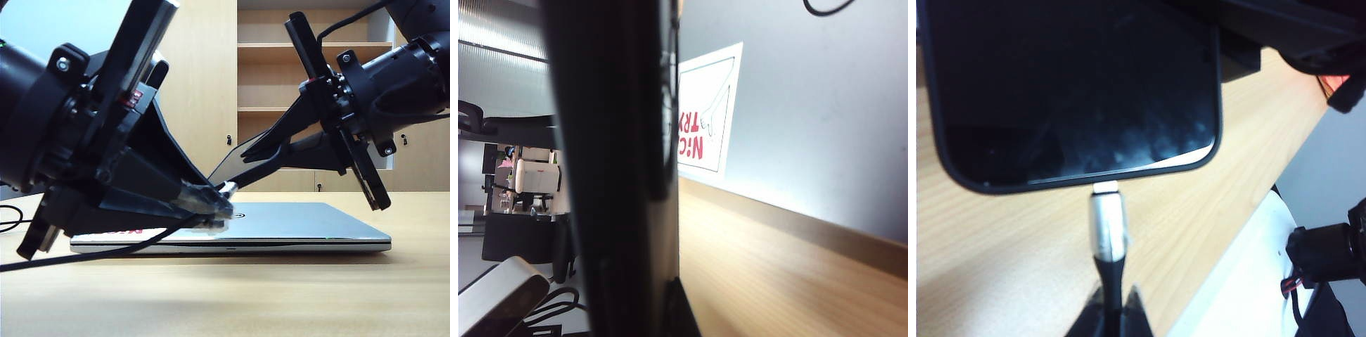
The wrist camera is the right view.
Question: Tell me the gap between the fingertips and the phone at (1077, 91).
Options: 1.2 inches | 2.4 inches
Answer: 2.4 inches

